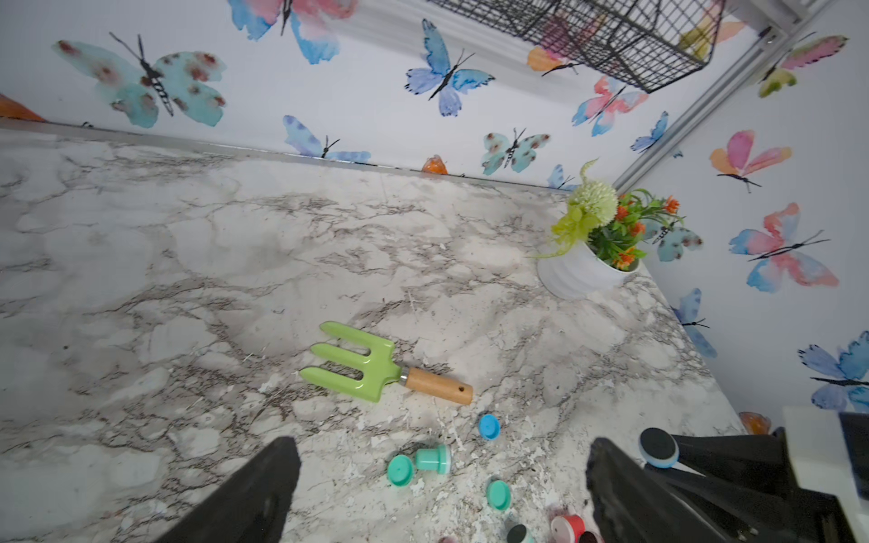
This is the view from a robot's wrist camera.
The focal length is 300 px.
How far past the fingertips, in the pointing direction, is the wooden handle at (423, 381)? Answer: 19.7 centimeters
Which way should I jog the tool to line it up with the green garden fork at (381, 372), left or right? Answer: left
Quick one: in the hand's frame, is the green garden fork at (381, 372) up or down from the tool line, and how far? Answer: 16.2 centimeters down
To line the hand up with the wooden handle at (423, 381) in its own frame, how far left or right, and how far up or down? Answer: 1.7 centimeters to the left and 16.8 centimeters down
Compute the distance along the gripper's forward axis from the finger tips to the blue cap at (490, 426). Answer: 19.3 centimeters
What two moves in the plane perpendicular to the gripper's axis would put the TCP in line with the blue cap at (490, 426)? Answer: 6.3 centimeters to the right and 23.3 centimeters down
